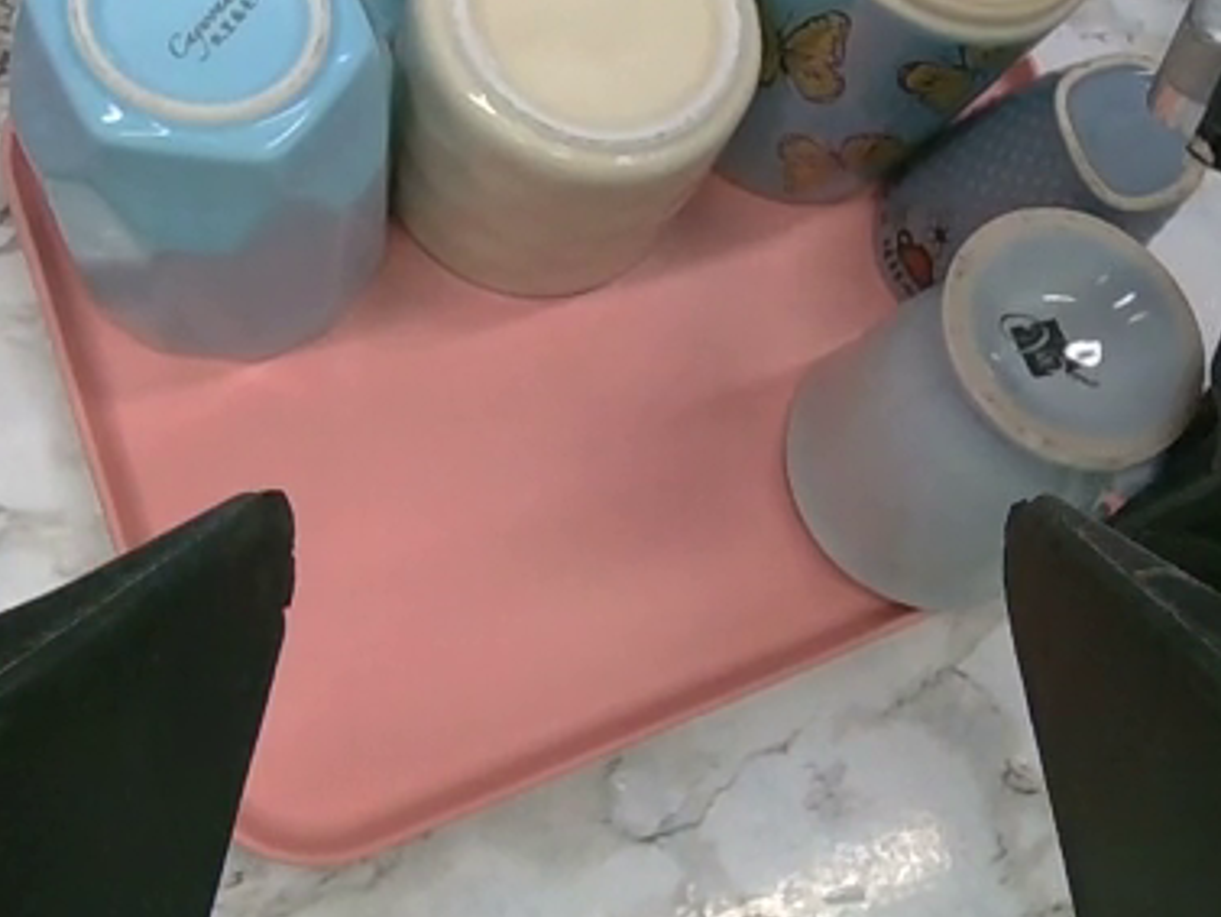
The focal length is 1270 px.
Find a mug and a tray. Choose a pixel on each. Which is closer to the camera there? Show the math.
Mug: pixel (205, 69), depth ≈ 23.8 cm
Tray: pixel (555, 555), depth ≈ 34.6 cm
Comparison: 23.8 < 34.6
Closer: mug
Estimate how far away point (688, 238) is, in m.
0.381
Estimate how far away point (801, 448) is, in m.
0.357
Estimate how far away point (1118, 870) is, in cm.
11.1
